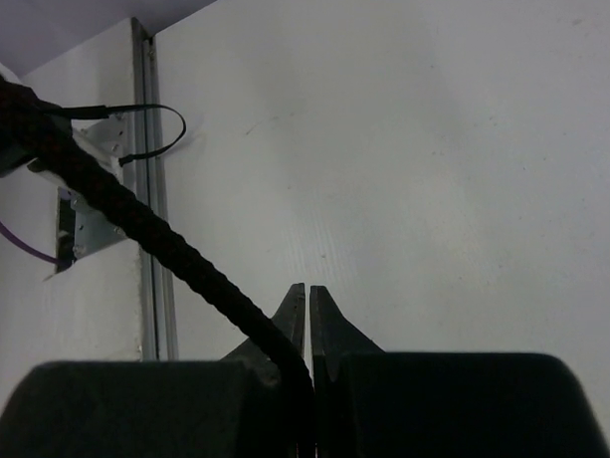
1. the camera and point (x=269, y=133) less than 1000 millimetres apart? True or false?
true
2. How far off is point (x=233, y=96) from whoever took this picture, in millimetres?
481 millimetres
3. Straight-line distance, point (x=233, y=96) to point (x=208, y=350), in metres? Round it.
0.30 metres
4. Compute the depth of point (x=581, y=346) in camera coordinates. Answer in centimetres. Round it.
27 centimetres
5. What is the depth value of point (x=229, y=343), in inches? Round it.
14 inches
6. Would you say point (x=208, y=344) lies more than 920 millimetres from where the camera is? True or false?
false
